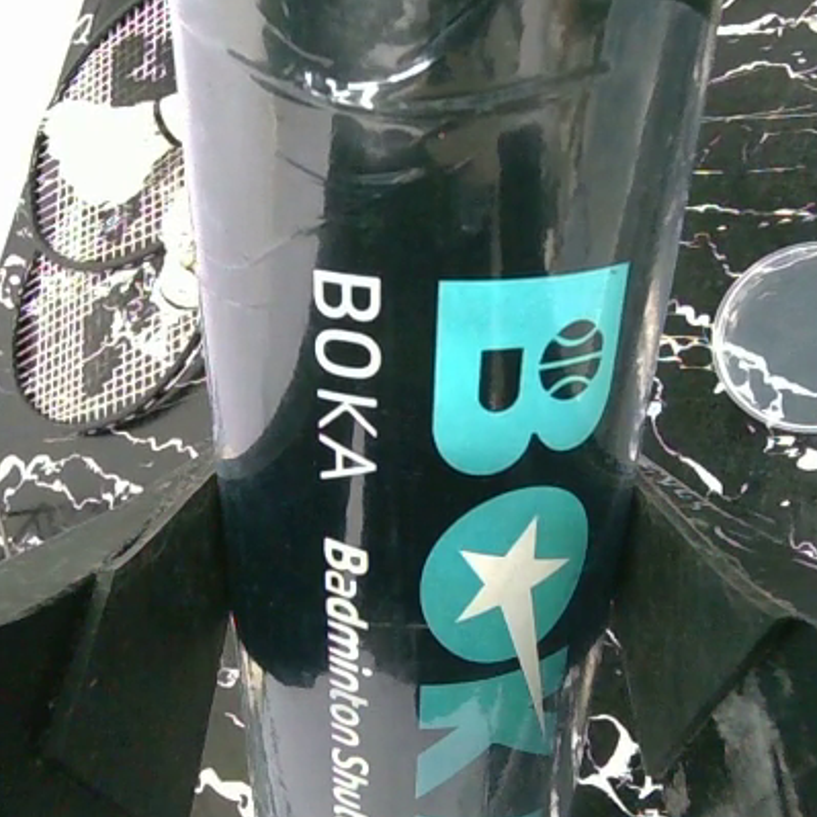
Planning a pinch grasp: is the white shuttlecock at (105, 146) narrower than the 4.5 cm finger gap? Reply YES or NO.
NO
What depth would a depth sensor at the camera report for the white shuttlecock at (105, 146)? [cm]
45.4 cm
